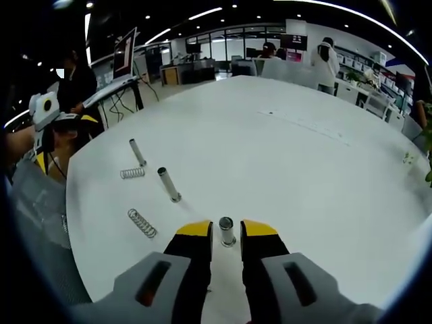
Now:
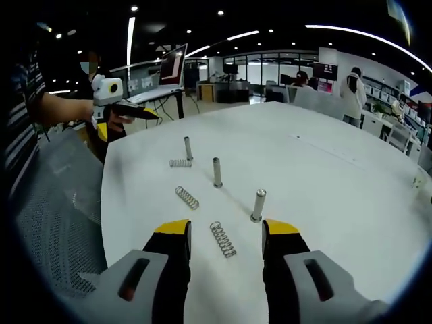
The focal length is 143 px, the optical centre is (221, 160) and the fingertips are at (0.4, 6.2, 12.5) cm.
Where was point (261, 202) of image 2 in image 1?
[228, 233]
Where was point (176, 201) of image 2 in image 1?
[131, 227]
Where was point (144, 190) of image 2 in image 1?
[99, 217]
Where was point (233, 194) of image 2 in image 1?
[195, 207]
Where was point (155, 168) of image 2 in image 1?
[107, 183]
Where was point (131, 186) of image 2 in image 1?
[87, 212]
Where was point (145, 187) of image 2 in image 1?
[100, 213]
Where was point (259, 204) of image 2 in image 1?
[227, 234]
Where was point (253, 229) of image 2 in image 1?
[225, 253]
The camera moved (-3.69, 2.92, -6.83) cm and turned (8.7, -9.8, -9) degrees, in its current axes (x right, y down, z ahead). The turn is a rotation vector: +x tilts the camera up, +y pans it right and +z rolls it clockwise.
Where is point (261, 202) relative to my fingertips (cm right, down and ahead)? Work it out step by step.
Same point in image 1: (228, 233)
Lens distortion: small
Corrected for the turn = (228, 233) rotated by (-8.7, 9.8, 9) degrees = (240, 267)
Disparity in y = 267 - 202 = 65 px
Pixels from centre = 267 - 160 = 107 px
Depth = (focal length * move down - pixels from centre * move ahead) / disparity = (143 * 2.92 - 107 * (-6.83)) / 65 = (417.56 - (-730.81)) / 65 = 1148.37 / 65 = 17.7 cm
Right of the camera ~ 5.2 cm
Down from the camera ~ 5.5 cm
Offset = (right, down, depth) - fingertips = (5.2, 5.5, 17.7) - (0.4, 6.2, 12.5) = (4.8, -0.7, 5.2) cm
Between the fingers? no
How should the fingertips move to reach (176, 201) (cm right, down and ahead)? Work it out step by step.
Same point in image 1: (131, 227)
Lens distortion: too large to triangulate
Estimated depth ~ 23.0 cm
Right of the camera ~ -7.8 cm
Down from the camera ~ 7.1 cm
Offset = (right, down, depth) - fingertips = (-7.8, 7.1, 23.0) - (0.4, 6.2, 12.5) = (-8.2, 0.9, 10.5) cm
Between the fingers? no
